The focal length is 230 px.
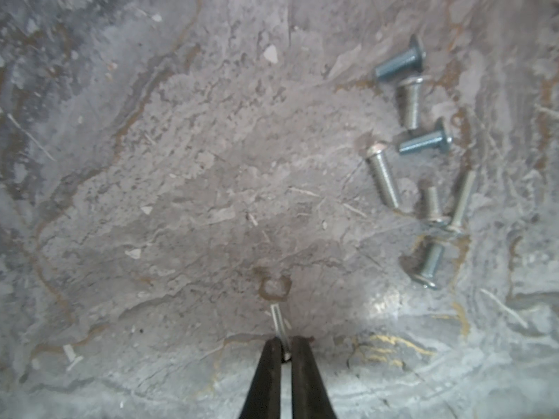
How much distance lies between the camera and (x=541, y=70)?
75mm

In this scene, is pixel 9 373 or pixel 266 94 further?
pixel 9 373

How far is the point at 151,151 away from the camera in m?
0.094

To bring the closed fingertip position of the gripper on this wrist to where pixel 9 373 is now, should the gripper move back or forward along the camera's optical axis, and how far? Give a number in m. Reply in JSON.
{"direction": "forward", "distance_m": 0.019}

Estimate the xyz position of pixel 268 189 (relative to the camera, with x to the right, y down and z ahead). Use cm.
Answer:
(-0.4, -0.7, 9.0)

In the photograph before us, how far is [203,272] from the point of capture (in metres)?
0.097

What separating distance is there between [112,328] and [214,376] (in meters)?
0.049

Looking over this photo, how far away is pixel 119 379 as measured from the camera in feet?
0.351

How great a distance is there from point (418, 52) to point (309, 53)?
3.6 cm

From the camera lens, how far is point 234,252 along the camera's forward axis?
0.309 feet

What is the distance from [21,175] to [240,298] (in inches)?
4.05

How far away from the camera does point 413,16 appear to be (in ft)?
0.257

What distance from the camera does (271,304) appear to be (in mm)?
95

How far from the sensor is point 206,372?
0.333ft

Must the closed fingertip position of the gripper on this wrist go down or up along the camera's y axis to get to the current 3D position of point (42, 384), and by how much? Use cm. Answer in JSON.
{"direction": "down", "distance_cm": 2.5}

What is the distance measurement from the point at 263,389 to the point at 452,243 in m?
0.079

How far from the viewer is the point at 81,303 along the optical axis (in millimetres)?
105

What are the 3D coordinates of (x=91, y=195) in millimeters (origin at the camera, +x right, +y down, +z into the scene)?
(-77, -5, 98)

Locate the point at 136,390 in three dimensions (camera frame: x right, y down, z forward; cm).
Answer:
(-6.5, 7.7, 10.7)

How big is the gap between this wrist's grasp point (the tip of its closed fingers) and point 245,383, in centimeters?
2.6

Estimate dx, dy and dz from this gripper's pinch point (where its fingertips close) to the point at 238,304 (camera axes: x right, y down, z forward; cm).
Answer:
(-2.0, -1.6, 0.2)

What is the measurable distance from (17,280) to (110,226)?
0.053 meters

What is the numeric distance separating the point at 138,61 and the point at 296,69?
0.194 feet

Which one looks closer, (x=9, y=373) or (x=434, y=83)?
(x=434, y=83)

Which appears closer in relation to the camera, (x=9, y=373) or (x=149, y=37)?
(x=149, y=37)
